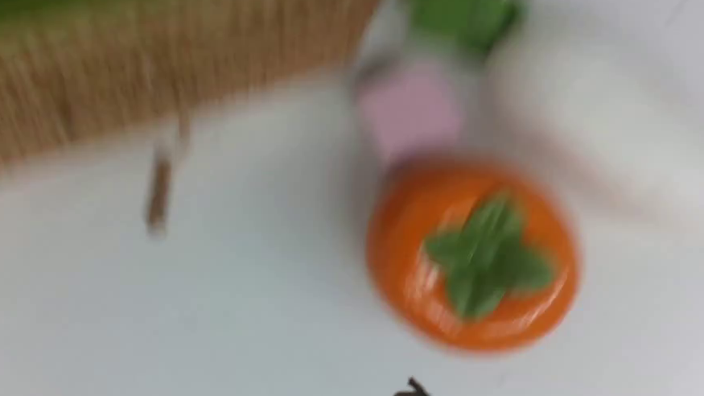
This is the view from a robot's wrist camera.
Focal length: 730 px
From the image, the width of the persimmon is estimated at 0.080 m.
